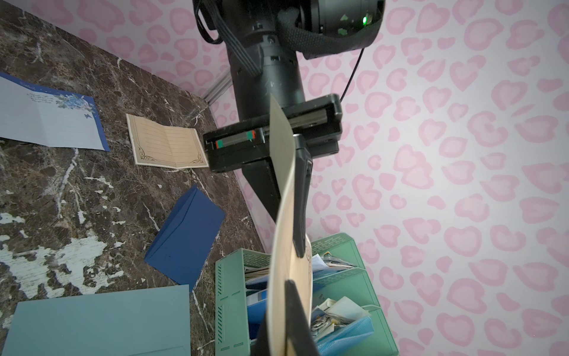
**Question:** Would pulling the envelope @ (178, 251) to the left bring it closer to the centre of the photo?
**Answer:** no

**Question:** Is the strip of image to the left of the envelope wider than the strip to its right?
**Answer:** no

